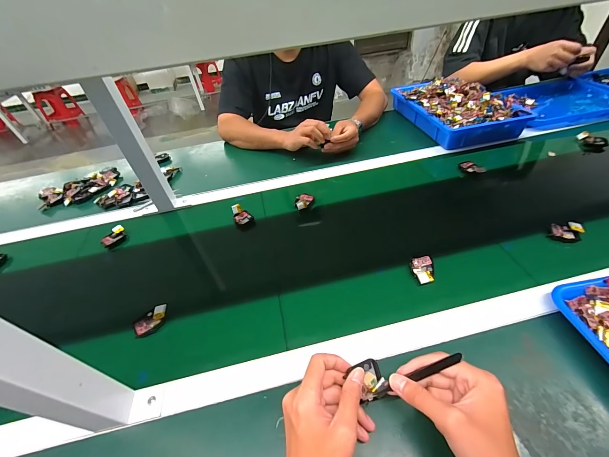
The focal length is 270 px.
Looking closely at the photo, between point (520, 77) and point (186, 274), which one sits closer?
point (186, 274)

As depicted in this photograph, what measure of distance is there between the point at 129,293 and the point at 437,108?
0.951m

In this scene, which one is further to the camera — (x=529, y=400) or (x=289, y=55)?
(x=289, y=55)

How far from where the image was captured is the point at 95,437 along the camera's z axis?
0.330m

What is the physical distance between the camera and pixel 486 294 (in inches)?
15.83

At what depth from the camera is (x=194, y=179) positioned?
0.799m

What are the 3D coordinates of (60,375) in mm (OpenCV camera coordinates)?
(-238, 143, 261)

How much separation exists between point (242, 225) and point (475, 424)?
489 millimetres

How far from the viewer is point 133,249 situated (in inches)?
24.19

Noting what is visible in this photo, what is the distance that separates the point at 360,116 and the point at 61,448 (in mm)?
903

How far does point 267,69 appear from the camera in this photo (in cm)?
85.9

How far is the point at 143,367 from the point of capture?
15.31 inches

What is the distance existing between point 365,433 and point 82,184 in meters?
0.875

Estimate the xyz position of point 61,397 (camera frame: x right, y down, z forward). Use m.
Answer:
(-0.236, 0.164, 0.259)

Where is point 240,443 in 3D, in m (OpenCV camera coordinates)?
(-0.075, 0.253, 0.314)

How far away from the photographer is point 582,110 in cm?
79.2

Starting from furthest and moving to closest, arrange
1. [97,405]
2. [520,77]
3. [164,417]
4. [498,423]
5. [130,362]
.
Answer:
[520,77] > [130,362] > [164,417] > [97,405] > [498,423]

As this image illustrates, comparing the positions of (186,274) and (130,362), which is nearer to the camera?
(130,362)

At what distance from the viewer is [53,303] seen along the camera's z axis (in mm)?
523

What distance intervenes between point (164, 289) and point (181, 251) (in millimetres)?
107

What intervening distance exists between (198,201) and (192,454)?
1.640 feet

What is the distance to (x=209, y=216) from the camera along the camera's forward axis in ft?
2.309

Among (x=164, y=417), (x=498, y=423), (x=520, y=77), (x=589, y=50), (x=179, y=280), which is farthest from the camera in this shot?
(x=520, y=77)
